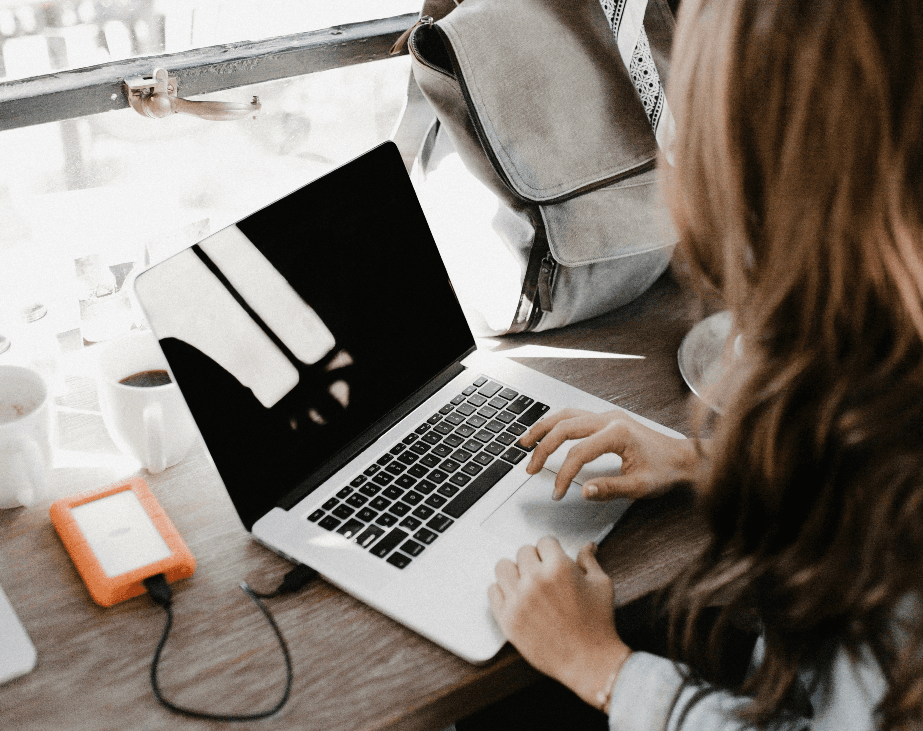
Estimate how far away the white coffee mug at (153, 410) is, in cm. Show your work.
Edge pixels: (112, 341), (168, 467)
True span ≈ 13.1 cm
Apparent span = √((168 - 112)² + (467 - 341)²) = 138 px
Focal length ≈ 770 px
Distance from the camera = focal length · true span / apparent span = 770 · 13.1 / 138 = 73.1 cm
